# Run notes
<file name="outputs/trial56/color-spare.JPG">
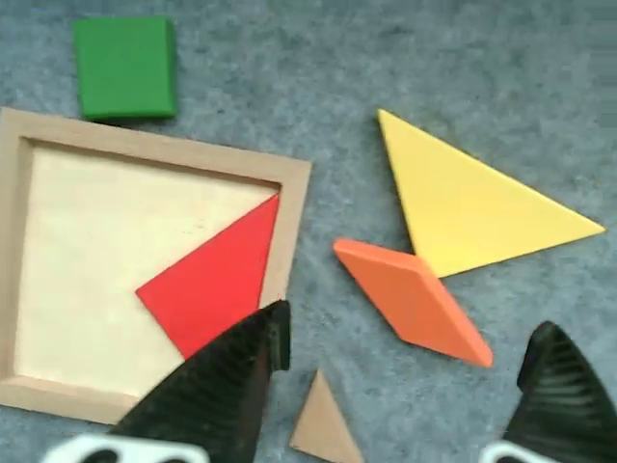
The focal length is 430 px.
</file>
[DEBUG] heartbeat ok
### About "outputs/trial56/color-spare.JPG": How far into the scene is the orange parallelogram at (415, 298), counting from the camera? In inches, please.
6.3

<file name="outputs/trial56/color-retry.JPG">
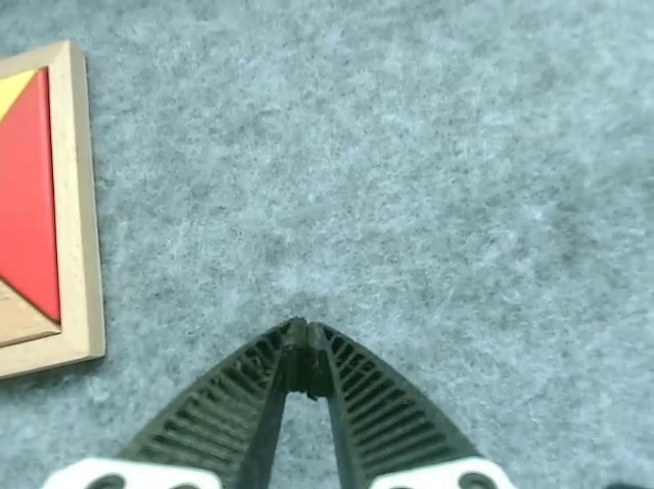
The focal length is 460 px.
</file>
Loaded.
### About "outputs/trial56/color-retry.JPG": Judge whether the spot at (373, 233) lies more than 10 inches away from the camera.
no

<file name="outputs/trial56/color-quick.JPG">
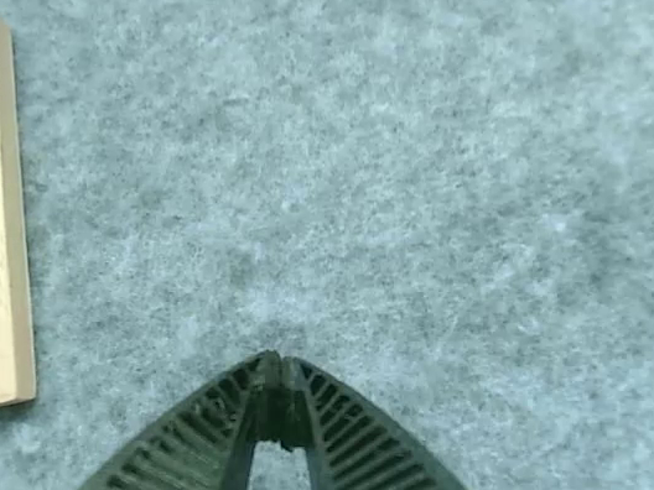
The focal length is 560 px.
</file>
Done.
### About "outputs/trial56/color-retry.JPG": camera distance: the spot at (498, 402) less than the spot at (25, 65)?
yes

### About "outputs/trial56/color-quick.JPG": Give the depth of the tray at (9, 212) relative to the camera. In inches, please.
6.2

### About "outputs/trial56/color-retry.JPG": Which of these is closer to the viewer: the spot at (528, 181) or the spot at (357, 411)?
spot at (357, 411)

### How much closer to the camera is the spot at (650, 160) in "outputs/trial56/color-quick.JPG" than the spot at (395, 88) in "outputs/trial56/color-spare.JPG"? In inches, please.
1.2

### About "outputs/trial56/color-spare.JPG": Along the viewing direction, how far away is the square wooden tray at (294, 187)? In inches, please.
6.4

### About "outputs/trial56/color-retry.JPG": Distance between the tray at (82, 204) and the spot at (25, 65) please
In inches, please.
2.5

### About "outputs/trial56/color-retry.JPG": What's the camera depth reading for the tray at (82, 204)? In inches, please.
6.2

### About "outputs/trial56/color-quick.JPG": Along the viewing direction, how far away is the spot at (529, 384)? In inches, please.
5.2

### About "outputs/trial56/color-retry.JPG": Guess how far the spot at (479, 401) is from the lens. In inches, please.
5.2

